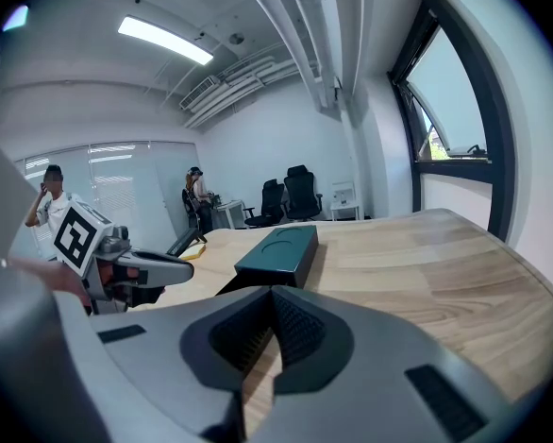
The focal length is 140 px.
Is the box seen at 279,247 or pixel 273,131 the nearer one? box seen at 279,247
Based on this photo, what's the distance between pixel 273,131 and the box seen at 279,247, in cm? 264.7
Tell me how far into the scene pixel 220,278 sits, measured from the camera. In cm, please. 40.3
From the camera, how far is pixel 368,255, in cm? 33.9
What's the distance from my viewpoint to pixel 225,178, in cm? 303.7
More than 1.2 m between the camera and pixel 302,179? yes
